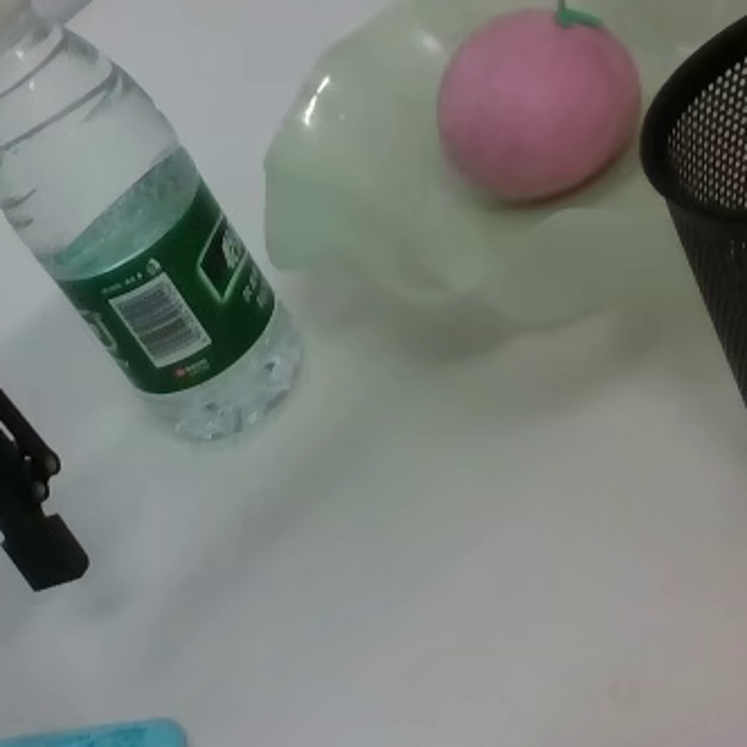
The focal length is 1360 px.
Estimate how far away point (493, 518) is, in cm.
38.1
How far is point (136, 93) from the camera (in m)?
0.421
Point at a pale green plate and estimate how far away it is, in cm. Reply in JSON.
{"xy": [397, 241], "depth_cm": 47.5}
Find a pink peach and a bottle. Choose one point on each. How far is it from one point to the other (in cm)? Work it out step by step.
Pink peach: pixel (538, 86), depth: about 43.8 cm
Bottle: pixel (120, 277), depth: about 42.6 cm
Gap across the image: about 14.7 cm
Depth gap = 43.8 - 42.6 = 1.2 cm
Distance = sqrt(gap across the image^2 + depth gap^2) = sqrt(14.7^2 + 1.2^2) = 14.7 cm
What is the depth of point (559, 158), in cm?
44.4
